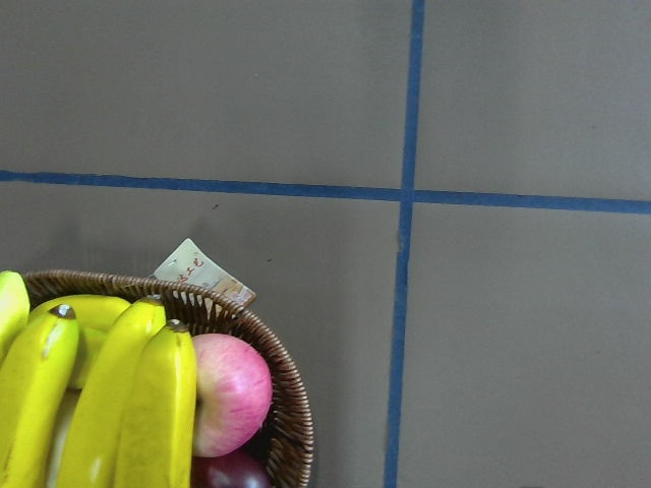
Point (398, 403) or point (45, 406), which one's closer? Point (45, 406)
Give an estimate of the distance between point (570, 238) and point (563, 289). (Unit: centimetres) About 4.0 centimeters
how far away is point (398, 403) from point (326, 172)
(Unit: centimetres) About 19.5 centimeters
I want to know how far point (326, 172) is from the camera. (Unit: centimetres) About 38.8 centimeters
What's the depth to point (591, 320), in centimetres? About 36.0 centimeters
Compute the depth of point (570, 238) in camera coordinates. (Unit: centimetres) About 36.3 centimeters
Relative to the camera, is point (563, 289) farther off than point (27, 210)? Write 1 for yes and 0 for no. 0
